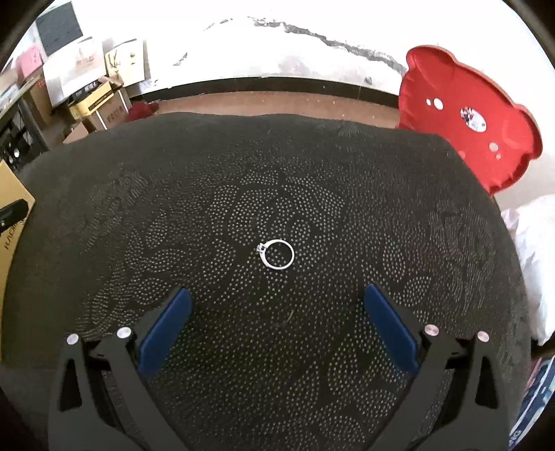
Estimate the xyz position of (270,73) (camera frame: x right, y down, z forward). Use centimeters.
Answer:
(-5.6, -95.7, 106.8)

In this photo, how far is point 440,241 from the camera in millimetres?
128

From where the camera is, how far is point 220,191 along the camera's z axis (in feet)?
0.50

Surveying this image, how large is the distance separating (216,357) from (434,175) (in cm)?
23.5

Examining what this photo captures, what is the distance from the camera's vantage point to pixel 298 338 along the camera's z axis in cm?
10.1

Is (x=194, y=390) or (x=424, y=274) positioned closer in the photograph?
(x=194, y=390)

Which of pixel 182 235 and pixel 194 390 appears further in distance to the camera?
pixel 182 235

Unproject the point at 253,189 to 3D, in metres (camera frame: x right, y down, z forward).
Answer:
(-0.019, -0.027, 0.153)

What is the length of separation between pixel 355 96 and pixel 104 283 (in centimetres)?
145.7

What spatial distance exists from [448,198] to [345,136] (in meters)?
0.12

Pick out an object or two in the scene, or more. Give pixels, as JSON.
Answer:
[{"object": "thin silver ring", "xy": [278, 254]}]

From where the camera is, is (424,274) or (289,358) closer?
(289,358)

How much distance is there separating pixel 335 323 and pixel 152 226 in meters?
0.14

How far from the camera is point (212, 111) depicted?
41.85 inches

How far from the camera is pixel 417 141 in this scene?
0.20m

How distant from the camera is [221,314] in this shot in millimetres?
108

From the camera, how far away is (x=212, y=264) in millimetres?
123

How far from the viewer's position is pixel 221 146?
0.18 metres
